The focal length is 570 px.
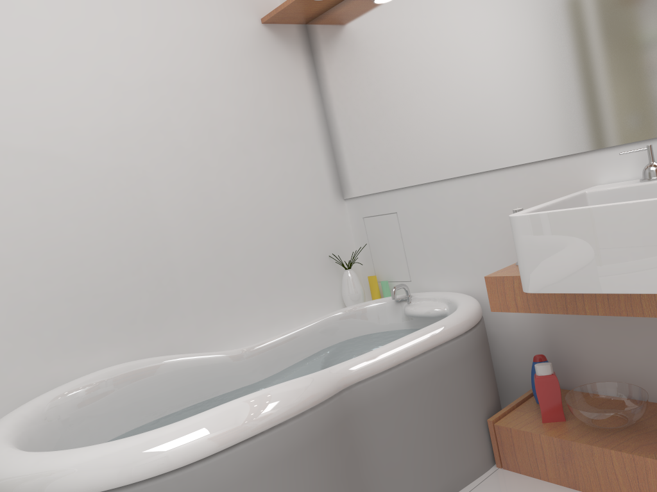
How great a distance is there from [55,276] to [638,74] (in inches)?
80.4

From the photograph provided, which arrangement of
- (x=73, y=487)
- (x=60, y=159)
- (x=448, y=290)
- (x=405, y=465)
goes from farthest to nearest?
(x=448, y=290)
(x=60, y=159)
(x=405, y=465)
(x=73, y=487)

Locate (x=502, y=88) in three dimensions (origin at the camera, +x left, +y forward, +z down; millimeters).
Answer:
(-636, 2078, -575)

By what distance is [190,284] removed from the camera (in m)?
2.36

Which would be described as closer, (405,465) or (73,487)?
(73,487)

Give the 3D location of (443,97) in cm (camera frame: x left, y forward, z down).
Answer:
(-46, 229, -60)

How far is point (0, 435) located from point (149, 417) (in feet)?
1.94

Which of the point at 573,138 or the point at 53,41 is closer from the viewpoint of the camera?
the point at 573,138

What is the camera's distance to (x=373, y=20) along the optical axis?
247cm

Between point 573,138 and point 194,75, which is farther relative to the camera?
point 194,75

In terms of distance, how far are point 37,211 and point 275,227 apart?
100 centimetres

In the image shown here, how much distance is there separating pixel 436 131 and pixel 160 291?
4.26ft

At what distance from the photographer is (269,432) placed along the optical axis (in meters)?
1.36

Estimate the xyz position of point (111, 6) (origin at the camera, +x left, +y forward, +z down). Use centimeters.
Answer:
(85, 223, -94)

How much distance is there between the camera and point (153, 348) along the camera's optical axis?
2244 mm

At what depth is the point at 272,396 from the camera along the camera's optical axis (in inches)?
55.9

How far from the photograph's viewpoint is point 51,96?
207cm

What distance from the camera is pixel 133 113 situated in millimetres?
2251

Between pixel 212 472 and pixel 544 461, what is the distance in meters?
1.17

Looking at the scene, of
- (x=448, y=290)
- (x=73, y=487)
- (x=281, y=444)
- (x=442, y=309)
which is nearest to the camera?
(x=73, y=487)

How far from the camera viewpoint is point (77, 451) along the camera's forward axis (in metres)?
1.26

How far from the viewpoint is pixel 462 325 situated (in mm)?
2002

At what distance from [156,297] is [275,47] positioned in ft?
4.27
